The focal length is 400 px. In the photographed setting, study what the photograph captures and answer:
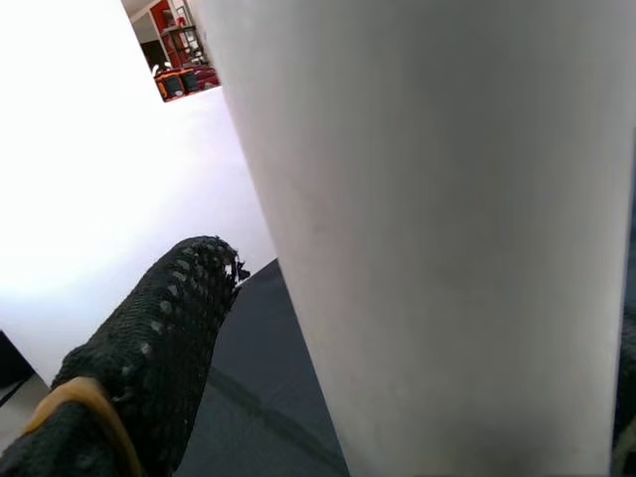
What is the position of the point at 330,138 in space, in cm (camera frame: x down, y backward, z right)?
(-0.9, -3.9, 0.1)

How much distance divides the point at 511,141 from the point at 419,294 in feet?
0.06

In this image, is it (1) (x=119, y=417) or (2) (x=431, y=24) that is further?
(1) (x=119, y=417)

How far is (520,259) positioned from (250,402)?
236mm

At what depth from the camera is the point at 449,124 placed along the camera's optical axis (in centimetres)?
3.6

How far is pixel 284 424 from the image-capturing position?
22.4cm

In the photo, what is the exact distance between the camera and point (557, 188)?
0.125 feet

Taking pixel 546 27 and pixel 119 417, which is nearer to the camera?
pixel 546 27

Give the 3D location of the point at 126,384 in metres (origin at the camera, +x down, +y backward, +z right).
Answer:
(0.023, -0.061, -0.029)

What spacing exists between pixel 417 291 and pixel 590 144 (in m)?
0.02

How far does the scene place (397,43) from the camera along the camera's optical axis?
35 mm

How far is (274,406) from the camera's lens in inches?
9.30

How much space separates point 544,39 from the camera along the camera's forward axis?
1.34 inches

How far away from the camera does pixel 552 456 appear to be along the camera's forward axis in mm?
60

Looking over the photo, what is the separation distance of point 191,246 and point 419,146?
0.06 m

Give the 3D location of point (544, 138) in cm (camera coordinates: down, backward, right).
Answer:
(-0.9, -3.6, 2.1)

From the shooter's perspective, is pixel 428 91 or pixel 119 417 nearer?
pixel 428 91

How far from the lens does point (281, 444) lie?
8.40 inches

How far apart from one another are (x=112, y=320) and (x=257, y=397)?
0.644ft

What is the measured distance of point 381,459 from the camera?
59 millimetres

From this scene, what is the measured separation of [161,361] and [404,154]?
5.0 centimetres
